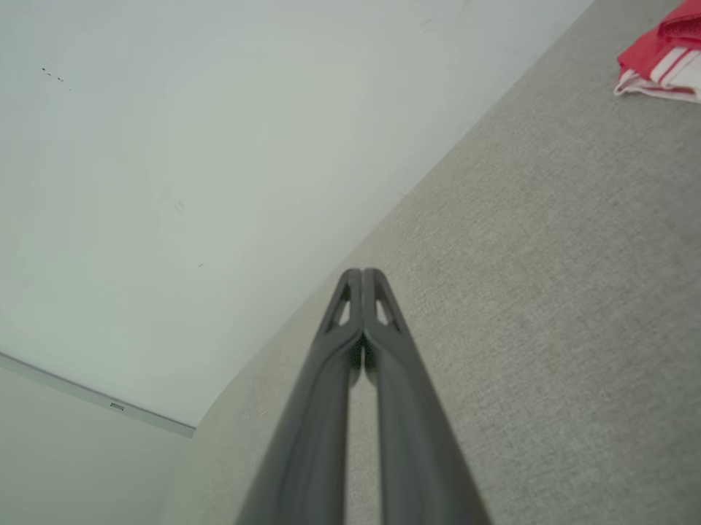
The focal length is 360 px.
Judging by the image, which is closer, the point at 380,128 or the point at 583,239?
the point at 583,239

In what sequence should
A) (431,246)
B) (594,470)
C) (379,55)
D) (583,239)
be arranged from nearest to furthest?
1. (594,470)
2. (583,239)
3. (431,246)
4. (379,55)

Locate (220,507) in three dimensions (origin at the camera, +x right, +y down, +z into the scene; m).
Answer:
(-0.144, 0.272, 0.391)

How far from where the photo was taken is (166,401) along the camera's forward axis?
102.9 centimetres

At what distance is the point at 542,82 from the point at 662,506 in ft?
1.11

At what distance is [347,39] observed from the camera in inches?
19.74

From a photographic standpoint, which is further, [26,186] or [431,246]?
[26,186]

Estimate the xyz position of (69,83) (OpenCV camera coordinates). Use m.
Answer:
(-0.443, -0.283, 0.549)

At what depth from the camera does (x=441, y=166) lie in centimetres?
41.2

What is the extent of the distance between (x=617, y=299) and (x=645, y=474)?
0.243 ft

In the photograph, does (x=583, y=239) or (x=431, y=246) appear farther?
(x=431, y=246)

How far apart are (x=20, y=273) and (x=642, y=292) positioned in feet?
3.48

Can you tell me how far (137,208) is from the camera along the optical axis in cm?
67.5

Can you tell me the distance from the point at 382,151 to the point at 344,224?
15.4 centimetres

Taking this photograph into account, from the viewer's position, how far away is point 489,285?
0.760 feet

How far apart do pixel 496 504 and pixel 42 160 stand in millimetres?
826

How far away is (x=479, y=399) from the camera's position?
195 mm

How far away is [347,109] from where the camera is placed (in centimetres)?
55.4

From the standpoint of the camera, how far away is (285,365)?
0.46 m

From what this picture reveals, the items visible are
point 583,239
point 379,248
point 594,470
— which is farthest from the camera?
point 379,248

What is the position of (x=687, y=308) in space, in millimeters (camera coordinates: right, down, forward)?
(139, 19, 138)

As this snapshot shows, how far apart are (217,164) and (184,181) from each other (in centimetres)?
7.5

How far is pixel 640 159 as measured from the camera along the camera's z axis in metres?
0.19
